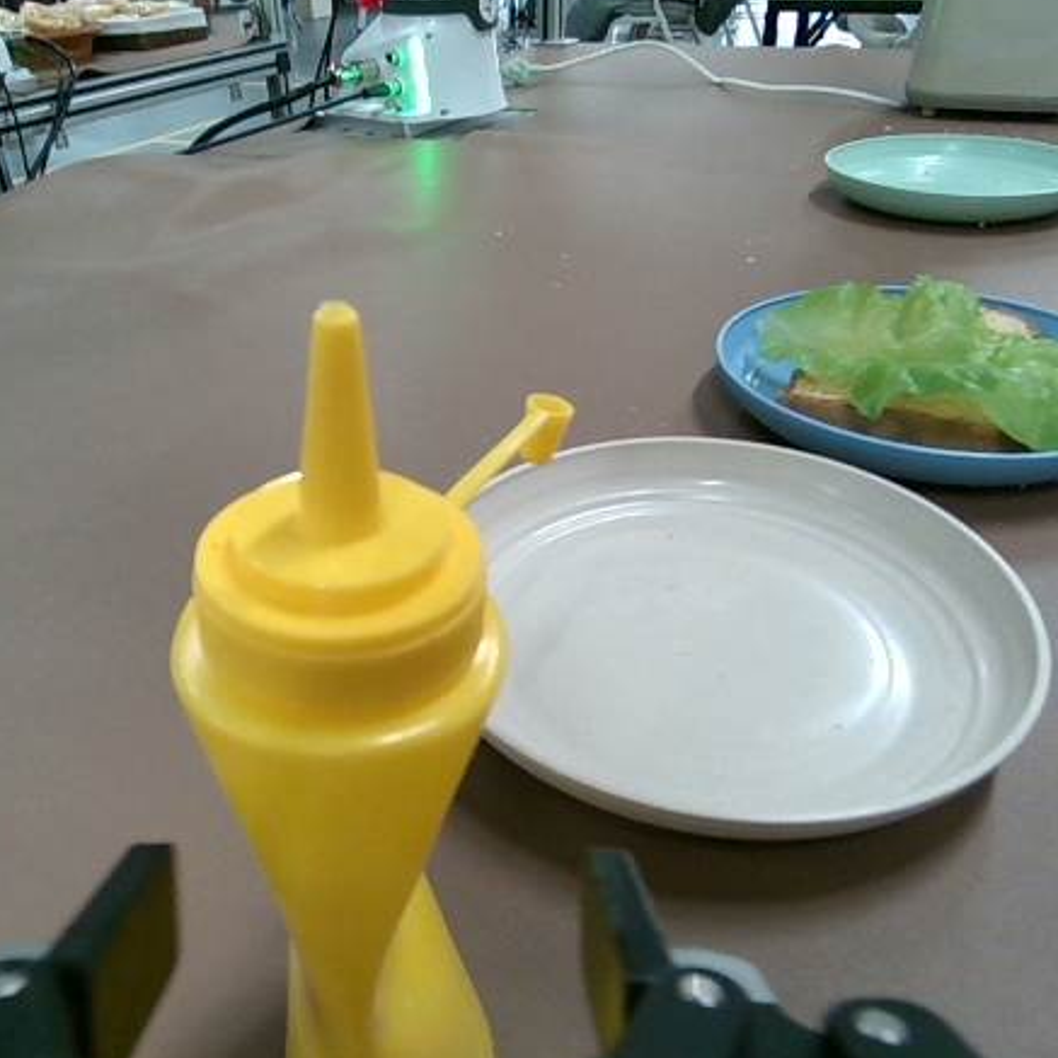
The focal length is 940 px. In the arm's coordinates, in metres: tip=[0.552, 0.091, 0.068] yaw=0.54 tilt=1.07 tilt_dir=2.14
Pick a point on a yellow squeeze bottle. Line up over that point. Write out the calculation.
Yellow squeeze bottle: at (347, 688)
Where the gripper would land: (384, 887)
Offset right in the picture ≈ 0.003 m
Offset up in the picture ≈ -0.018 m, ignoring height (the point only appears above the landing spot because of the viewpoint)
Picture right, in the arm's axes = (cos(yaw), sin(yaw)) = (cos(0.54), sin(0.54)) = (0.858, 0.514)
Picture up, in the arm's axes = (-sin(yaw), cos(yaw)) = (-0.514, 0.858)
Move = offset right × picture right + offset up × picture up = 0.003 × (0.858, 0.514) + (-0.018) × (-0.514, 0.858) = (0.012, -0.014) m
New position = tip + move = (0.552, 0.091) + (0.012, -0.014) = (0.564, 0.077) m
Length of the move = √(0.012² + (-0.014)²) = 0.018 m
Already lined up (within 0.02 m)? 0.018 < 0.02, so yes
